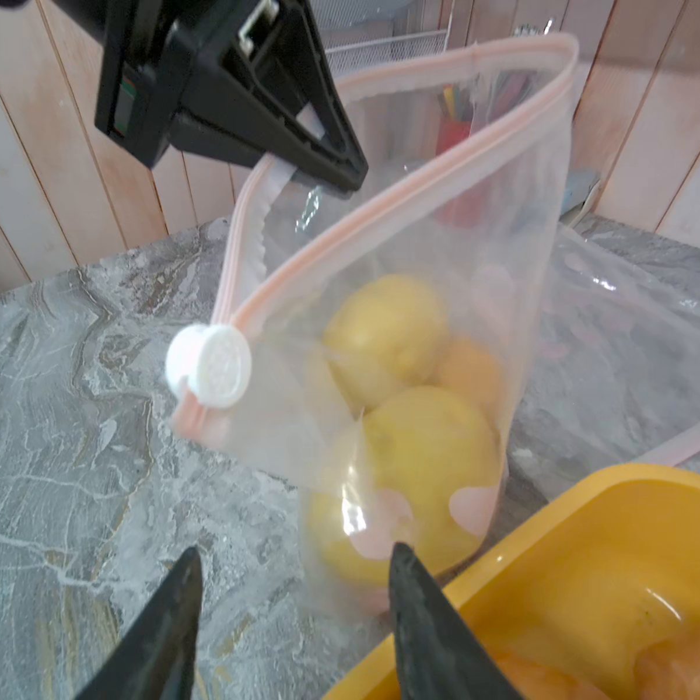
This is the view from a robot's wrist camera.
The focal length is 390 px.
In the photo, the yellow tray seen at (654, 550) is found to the right of the gripper.
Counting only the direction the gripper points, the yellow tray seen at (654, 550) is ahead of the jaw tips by 7.2 centimetres.
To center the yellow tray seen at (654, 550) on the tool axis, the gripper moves 17.9 centimetres to the right and 8.7 centimetres down.
